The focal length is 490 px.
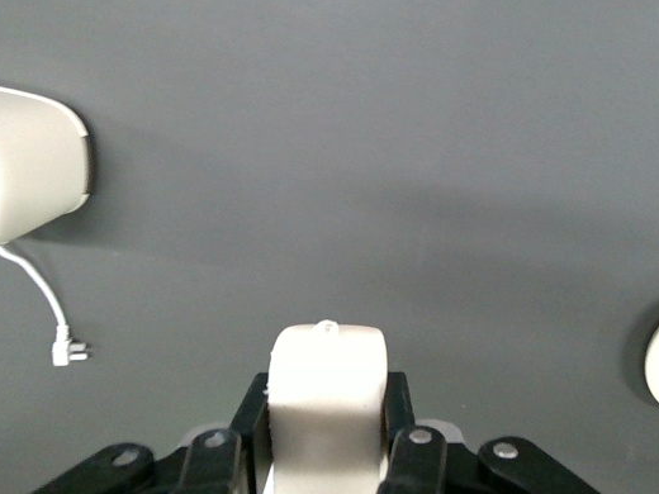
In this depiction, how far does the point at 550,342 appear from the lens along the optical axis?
2.050 ft

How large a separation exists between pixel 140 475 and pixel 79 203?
0.55m

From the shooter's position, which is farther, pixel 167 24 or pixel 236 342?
pixel 236 342

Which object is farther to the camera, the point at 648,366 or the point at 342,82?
the point at 648,366

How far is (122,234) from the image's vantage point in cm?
62.7

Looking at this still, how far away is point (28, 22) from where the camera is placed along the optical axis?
21.27 inches

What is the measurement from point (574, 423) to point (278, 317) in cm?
44.0

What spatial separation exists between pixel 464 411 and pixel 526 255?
24.5cm

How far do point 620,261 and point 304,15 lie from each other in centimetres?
46.5

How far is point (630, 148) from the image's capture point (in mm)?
522

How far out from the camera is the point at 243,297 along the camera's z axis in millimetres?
644

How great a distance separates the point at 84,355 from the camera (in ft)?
2.29

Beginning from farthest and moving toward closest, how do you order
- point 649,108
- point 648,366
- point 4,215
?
1. point 648,366
2. point 649,108
3. point 4,215

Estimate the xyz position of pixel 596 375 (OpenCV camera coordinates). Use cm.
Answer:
(35.8, 17.3, 63.8)

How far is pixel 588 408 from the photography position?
2.161 ft

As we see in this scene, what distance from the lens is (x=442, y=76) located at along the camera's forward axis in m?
0.52

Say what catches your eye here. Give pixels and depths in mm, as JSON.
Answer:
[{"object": "loose plug", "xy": [71, 351], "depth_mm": 695}, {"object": "bun", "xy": [327, 408], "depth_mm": 136}]

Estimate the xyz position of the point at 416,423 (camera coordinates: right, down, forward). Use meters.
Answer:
(0.023, 0.048, 0.132)
